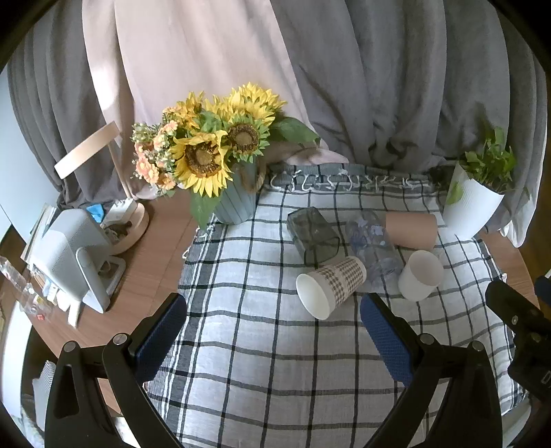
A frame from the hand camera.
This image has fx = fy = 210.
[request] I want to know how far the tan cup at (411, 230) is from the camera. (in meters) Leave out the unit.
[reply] 0.325
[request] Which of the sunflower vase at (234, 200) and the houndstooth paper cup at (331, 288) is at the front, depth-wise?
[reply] houndstooth paper cup
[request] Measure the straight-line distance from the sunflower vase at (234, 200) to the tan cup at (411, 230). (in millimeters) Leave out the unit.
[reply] 333
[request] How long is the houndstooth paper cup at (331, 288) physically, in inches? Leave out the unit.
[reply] 4.1
